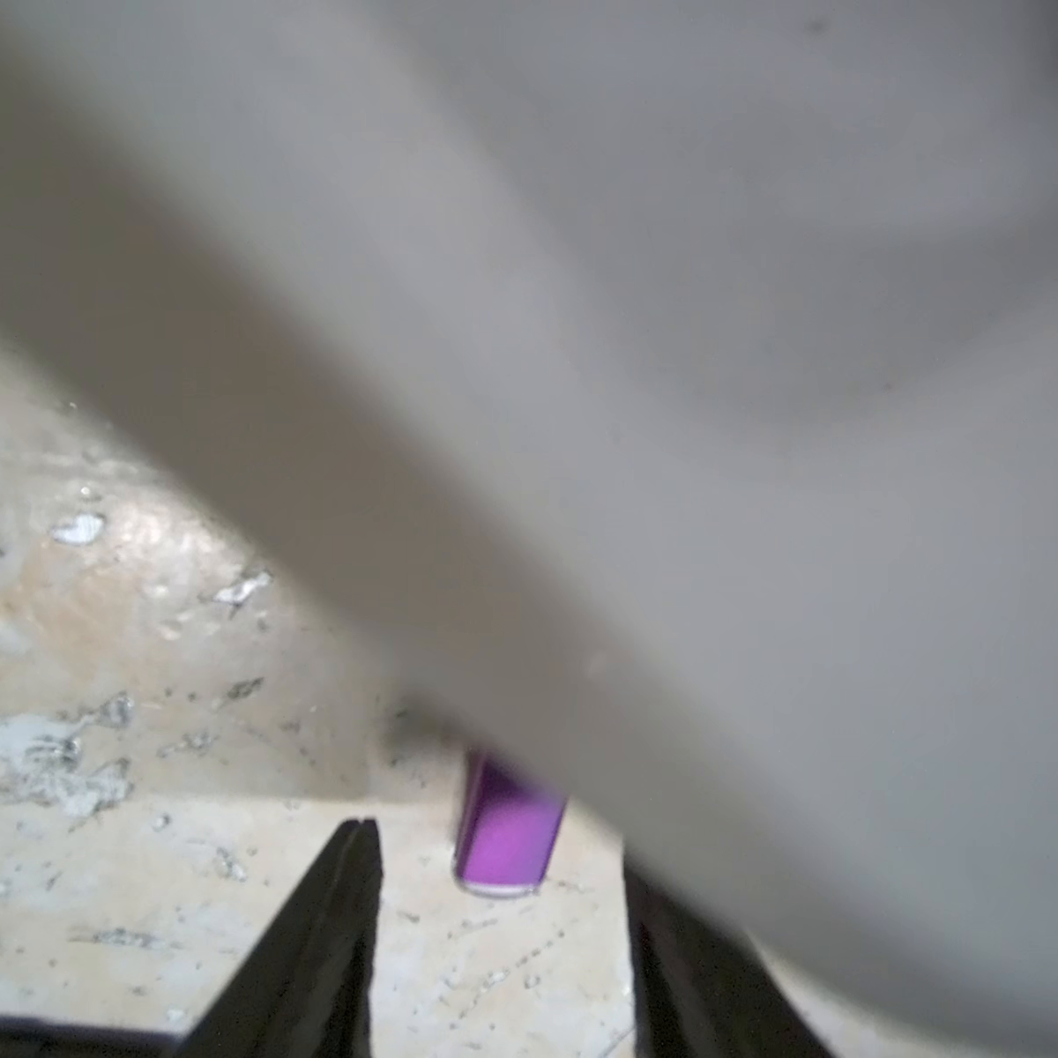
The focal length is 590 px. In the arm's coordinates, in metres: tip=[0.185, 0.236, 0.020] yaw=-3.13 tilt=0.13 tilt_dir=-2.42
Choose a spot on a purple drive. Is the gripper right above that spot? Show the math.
Purple drive: pixel (508, 824)
Where the gripper would land: (479, 823)
Error right in the image ≈ 0.005 m
Error up in the image ≈ 0.000 m
Image right, in the arm's axes = (cos(yaw), sin(yaw)) = (cos(-3.13), sin(-3.13)) = (-1.000, -0.012)
Image up, in the arm's axes = (-sin(yaw), cos(yaw)) = (0.012, -1.000)
Move = error right × image right + error up × image up = 0.005 × (-1.000, -0.012) + 0.000 × (0.012, -1.000) = (-0.005, 0.000) m
Target = tip + move = (0.185, 0.236) + (-0.005, 0.000) = (0.180, 0.236) m
Distance to move = √((-0.005)² + 0.000²) = 0.005 m
Lined up (within 0.02 m)? 0.005 < 0.02, so yes
